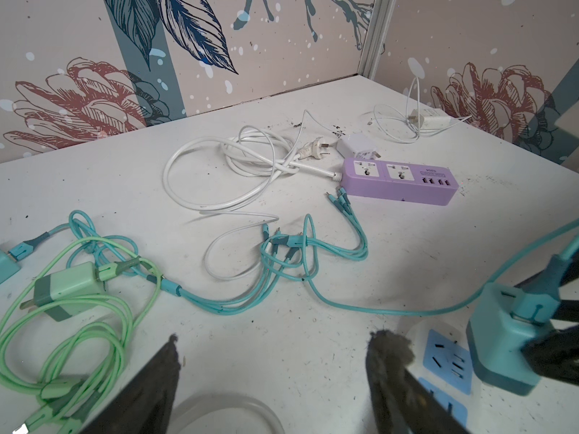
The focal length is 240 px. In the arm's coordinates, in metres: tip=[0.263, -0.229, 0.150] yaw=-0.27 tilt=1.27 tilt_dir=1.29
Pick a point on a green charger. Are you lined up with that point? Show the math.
Green charger: pixel (67, 289)
Spot straight below the gripper: (262, 418)
Gap right in the picture ≈ -0.174 m
Gap up in the picture ≈ 0.082 m
Picture right, in the arm's axes = (cos(yaw), sin(yaw)) = (cos(-0.27), sin(-0.27)) = (0.964, -0.267)
Picture up, in the arm's axes = (-sin(yaw), cos(yaw)) = (0.267, 0.964)
Move = gap right * picture right + gap up * picture up = -0.174 * (0.964, -0.267) + 0.082 * (0.267, 0.964) = (-0.146, 0.126) m
Goal = tip + move = (0.263, -0.229) + (-0.146, 0.126) = (0.117, -0.103) m
Length of the move = sqrt((-0.146)^2 + 0.126^2) = 0.193 m
Lined up (within 0.02 m)? 0.193 >= 0.02, so no
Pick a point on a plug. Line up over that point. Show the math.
Plug: pixel (499, 338)
Spot straight below the gripper: (262, 418)
Gap right in the picture ≈ 0.130 m
Gap up in the picture ≈ 0.018 m
Picture right, in the arm's axes = (cos(yaw), sin(yaw)) = (cos(-0.27), sin(-0.27)) = (0.964, -0.267)
Picture up, in the arm's axes = (-sin(yaw), cos(yaw)) = (0.267, 0.964)
Move = gap right * picture right + gap up * picture up = 0.130 * (0.964, -0.267) + 0.018 * (0.267, 0.964) = (0.130, -0.017) m
Goal = tip + move = (0.263, -0.229) + (0.130, -0.017) = (0.393, -0.246) m
Length of the move = sqrt(0.130^2 + (-0.017)^2) = 0.131 m
Lined up before the move (within 0.02 m)? 0.131 >= 0.02, so no
